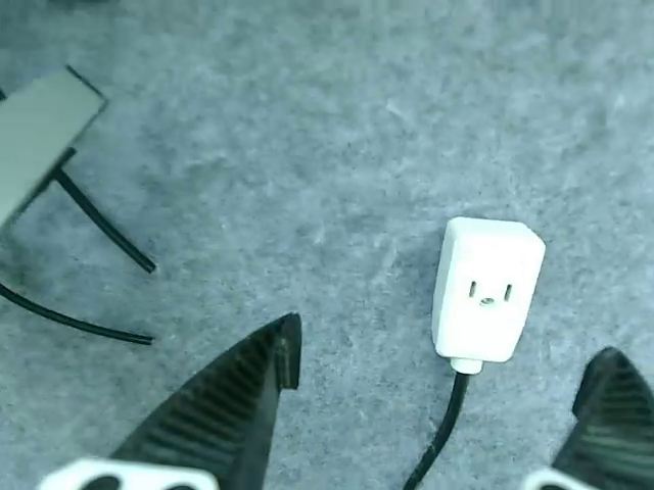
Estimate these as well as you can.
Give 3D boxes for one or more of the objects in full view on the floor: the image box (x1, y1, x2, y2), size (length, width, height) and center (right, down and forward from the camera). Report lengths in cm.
1. white power outlet: [432, 217, 546, 375], [5.9, 2.9, 2.5], [5.4, 1.9, 16.7] cm

